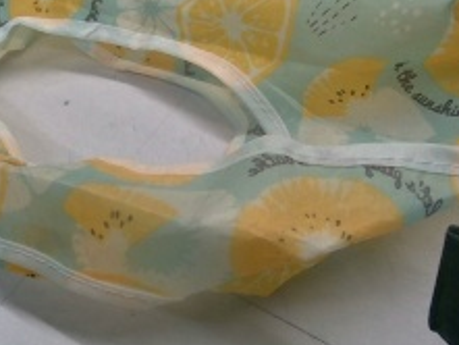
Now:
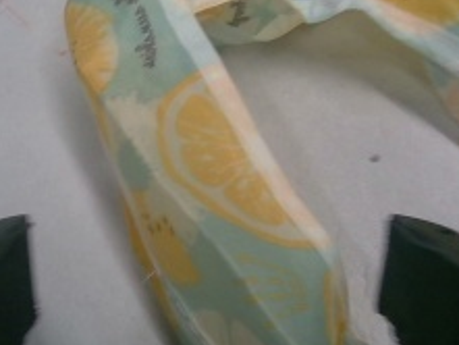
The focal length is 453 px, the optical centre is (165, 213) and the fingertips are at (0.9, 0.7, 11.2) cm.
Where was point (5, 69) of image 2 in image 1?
out of view
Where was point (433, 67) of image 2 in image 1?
[76, 41]
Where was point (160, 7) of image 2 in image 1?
out of view
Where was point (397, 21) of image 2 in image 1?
[45, 24]
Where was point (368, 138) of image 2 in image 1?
[61, 94]
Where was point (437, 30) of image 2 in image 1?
[66, 21]
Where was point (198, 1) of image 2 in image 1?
out of view
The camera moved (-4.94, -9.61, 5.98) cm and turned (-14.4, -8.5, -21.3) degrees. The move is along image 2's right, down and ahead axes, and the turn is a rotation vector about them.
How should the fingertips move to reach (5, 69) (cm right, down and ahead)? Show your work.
In image 1: out of view, so can't triangulate
Depth by eye ≈ 16.9 cm
Right of the camera = (x − centre x) × depth ÷ focal length = (5 − 165) × 16.9 ÷ 453 = -6.0 cm
Down from the camera = (y − centre y) × depth ÷ focal length = (69 − 213) × 16.9 ÷ 453 = -5.4 cm
Offset = (right, down, depth) − fingertips = (-6.0, -5.4, 16.9) − (0.9, 0.7, 11.2) = (-6.9, -6.1, 5.7) cm
Between the fingers? no
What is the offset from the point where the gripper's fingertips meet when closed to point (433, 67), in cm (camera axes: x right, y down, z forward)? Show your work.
In image 1: (76, 41)
Lens distortion: small
With the camera's turn undone = (76, 41) rotated by (14.4, 8.5, 21.3) degrees = (236, -114)
Parallax in x = 236 − 433 = -197 px
Pixels from centre = 236 − 165 = 71 px
Depth = (focal length × move right − pixels from centre × move ahead) ÷ parallax = (453 × (-4.94) − 71 × 5.98) ÷ (-197) = (-2237.82 − 424.58) ÷ (-197) = -2662.4 ÷ (-197) = 13.5 cm
Right of the camera = (x − centre x) × depth ÷ focal length = (433 − 165) × 13.5 ÷ 453 = 8.0 cm
Down from the camera = (y − centre y) × depth ÷ focal length = (67 − 213) × 13.5 ÷ 453 = -4.4 cm
Offset = (right, down, depth) − fingertips = (8.0, -4.4, 13.5) − (0.9, 0.7, 11.2) = (7.1, -5.1, 2.3) cm
Between the fingers? no
